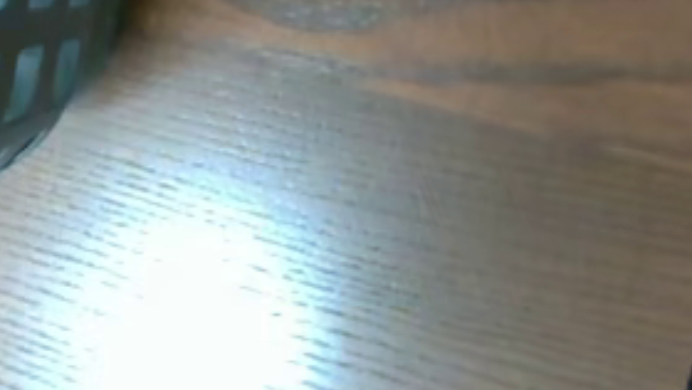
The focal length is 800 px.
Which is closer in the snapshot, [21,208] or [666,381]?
[666,381]

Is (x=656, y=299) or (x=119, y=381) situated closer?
(x=656, y=299)

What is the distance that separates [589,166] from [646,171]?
0.051ft

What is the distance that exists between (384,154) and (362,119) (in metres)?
0.013

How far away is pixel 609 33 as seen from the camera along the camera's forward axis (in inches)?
9.35

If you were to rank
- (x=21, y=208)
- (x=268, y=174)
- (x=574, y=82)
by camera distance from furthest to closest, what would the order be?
(x=21, y=208)
(x=268, y=174)
(x=574, y=82)

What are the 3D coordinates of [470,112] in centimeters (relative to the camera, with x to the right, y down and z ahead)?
(3.7, -2.6, 25.0)

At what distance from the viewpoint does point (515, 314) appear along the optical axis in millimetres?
261

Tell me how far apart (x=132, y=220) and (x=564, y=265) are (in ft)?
0.473

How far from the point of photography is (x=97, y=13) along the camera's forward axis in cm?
23.8

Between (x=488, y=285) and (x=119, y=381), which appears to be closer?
(x=488, y=285)

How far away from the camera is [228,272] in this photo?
10.93 inches

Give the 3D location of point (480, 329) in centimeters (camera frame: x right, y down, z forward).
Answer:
(4.1, 4.2, 26.4)

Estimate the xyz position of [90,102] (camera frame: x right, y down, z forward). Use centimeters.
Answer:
(-9.1, -3.3, 27.5)

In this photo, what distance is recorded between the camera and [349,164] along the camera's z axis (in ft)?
0.856

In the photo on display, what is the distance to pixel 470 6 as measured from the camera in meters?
0.243

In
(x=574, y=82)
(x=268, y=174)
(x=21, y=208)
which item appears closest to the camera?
(x=574, y=82)

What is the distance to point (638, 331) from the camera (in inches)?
10.02

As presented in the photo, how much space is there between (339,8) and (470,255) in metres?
0.088

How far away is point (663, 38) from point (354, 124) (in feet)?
0.304

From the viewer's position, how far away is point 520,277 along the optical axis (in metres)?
0.258

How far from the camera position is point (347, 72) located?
0.255 metres

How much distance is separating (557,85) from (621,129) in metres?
0.022
